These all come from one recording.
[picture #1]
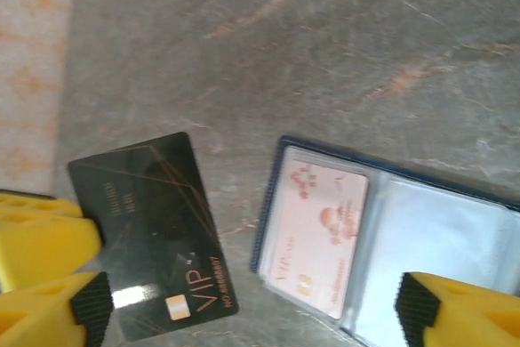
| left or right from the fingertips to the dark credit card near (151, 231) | left |
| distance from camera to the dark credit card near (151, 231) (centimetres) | 14.9 |
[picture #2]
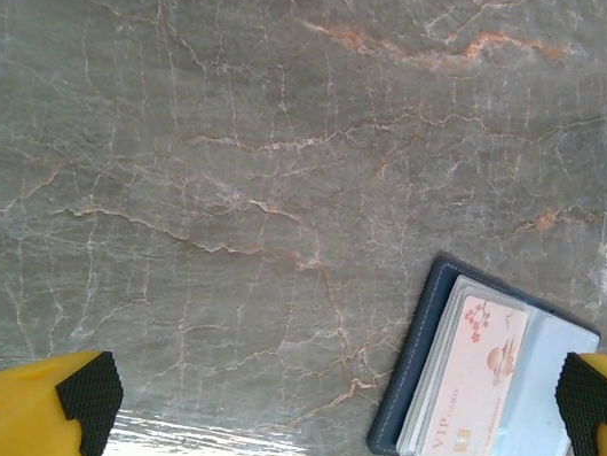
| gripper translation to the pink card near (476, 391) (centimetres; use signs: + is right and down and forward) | [+7.5, +12.3, +10.6] |
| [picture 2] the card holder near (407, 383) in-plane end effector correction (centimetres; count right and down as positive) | [+3.5, +10.7] |
